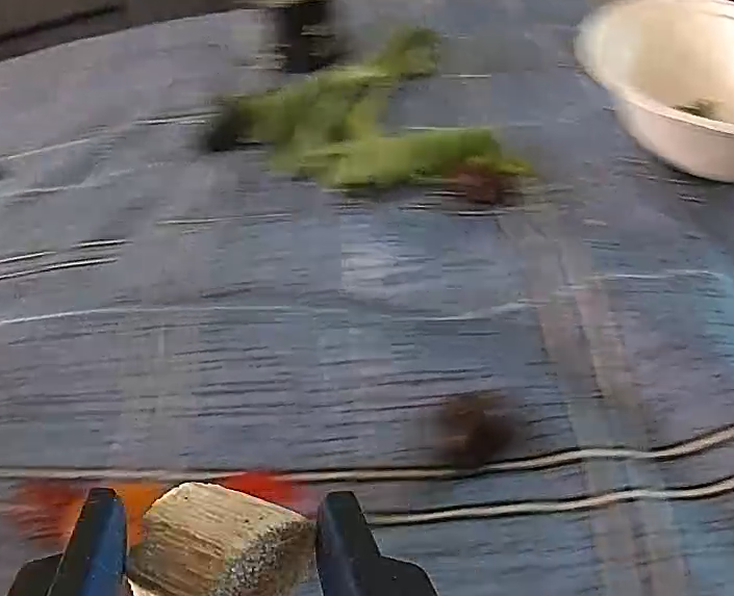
How much further away from here is the white bowl at x=715, y=107 than the dark round fruit at x=471, y=431?
A. 30.3 centimeters
B. 14.5 centimeters
B
Find how much deeper pixel x=535, y=69 is than the beige cut chunk at x=221, y=573 in this image.
A. 101.4 centimeters
B. 17.1 centimeters
C. 56.0 centimeters
D. 31.0 centimeters
D
The blue bedspread at x=642, y=561 or pixel x=446, y=322, which one's closer?
A. pixel x=446, y=322
B. the blue bedspread at x=642, y=561
B
Checking: how far is pixel x=7, y=383 from my camera right now?
A. 43.5 centimeters
B. 23.2 centimeters
C. 12.3 centimeters
B
Find the distance between the blue bedspread at x=642, y=561 and the white bowl at x=715, y=107.
A. 28.2 centimeters
B. 43.3 centimeters
C. 18.3 centimeters
D. 66.5 centimeters
A
Which is further into the scene, pixel x=555, y=562 or pixel x=552, y=109?
A. pixel x=552, y=109
B. pixel x=555, y=562
A
Say how far pixel x=552, y=109 is from the dark round fruit at x=471, y=431.
A. 24.6 centimeters
B. 37.0 centimeters
A
Tell me the distance between the beige cut chunk at x=221, y=573 and pixel x=535, y=69.
A. 84.1 centimeters
B. 39.8 centimeters
B
